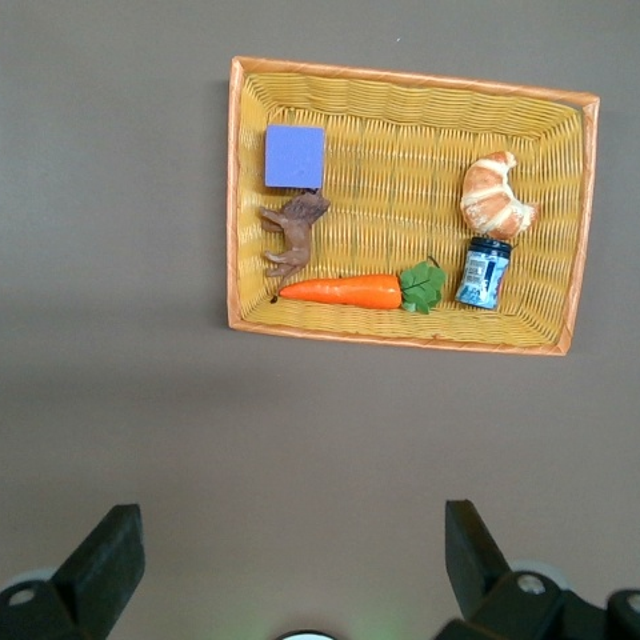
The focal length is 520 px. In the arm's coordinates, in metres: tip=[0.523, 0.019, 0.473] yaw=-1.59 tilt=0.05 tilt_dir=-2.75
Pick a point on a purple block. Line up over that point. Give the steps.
Purple block: at (292, 147)
Where the gripper would land: (308, 311)
Error right in the picture ~ -0.012 m
Error up in the picture ~ 0.178 m
Picture right, in the arm's axes = (cos(yaw), sin(yaw)) = (cos(-1.59), sin(-1.59)) = (-0.019, -1.000)
Picture up, in the arm's axes = (-sin(yaw), cos(yaw)) = (1.000, -0.019)
Move = error right * picture right + error up * picture up = -0.012 * (-0.019, -1.000) + 0.178 * (1.000, -0.019) = (0.178, 0.009) m
Target = tip + move = (0.523, 0.019) + (0.178, 0.009) = (0.701, 0.028) m
Distance to move = sqrt(0.178**2 + 0.009**2) = 0.178 m
Lined up already (within 0.02 m)? 0.178 >= 0.02, so no
